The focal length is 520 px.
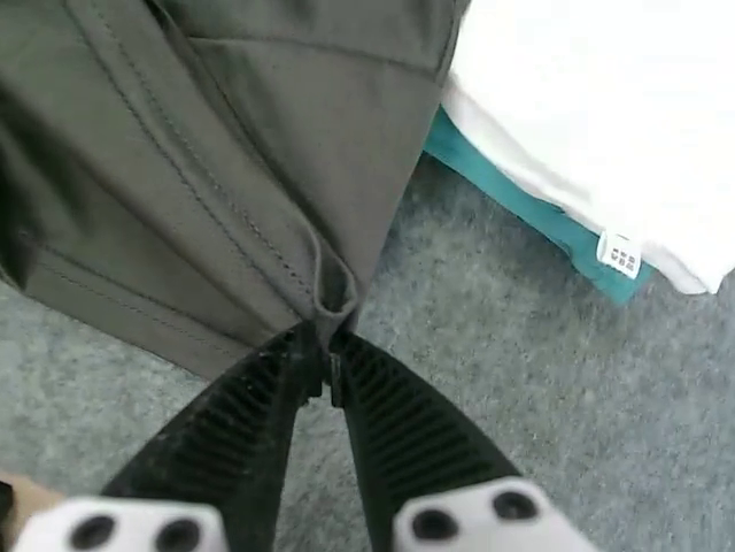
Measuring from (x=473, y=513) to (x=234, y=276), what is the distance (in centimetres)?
11.6

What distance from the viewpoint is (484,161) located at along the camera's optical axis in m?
0.19

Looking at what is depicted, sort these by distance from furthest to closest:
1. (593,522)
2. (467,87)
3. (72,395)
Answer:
(593,522) > (72,395) > (467,87)

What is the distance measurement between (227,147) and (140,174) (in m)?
0.03

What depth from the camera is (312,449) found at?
8.35 inches

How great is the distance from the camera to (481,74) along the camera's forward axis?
16.0 cm

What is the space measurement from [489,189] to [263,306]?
9.5cm

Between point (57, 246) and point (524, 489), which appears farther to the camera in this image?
point (57, 246)

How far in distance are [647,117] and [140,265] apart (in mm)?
178

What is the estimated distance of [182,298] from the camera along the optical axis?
7.02 inches

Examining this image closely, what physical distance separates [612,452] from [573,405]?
0.124 ft

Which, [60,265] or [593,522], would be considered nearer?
[60,265]

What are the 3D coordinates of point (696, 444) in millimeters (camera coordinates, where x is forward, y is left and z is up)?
(276, -177, -93)

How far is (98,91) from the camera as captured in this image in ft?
0.52

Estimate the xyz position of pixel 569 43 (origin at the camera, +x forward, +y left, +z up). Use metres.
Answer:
(0.167, -0.066, 0.072)

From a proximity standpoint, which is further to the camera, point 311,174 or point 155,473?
point 311,174

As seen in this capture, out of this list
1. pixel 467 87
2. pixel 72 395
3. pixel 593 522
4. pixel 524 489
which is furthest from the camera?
pixel 593 522

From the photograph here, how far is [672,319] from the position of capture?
25.9cm

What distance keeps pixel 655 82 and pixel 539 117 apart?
0.05 m

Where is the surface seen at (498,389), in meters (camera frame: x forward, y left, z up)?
(0.234, -0.062, -0.054)

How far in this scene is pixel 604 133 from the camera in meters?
0.17

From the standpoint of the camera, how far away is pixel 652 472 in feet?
0.89

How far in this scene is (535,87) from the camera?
0.545 ft
